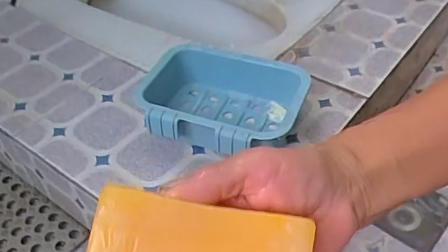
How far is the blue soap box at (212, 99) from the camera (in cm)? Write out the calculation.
Endpoints: (140, 85), (297, 116)
Physical size ≈ 18.3 cm
Apparent size = √((297 − 140)² + (116 − 85)²) = 160 px
Focal length ≈ 470 px
Distance from the camera = focal length × physical size ÷ apparent size = 470 × 18.3 ÷ 160 = 53.8 cm
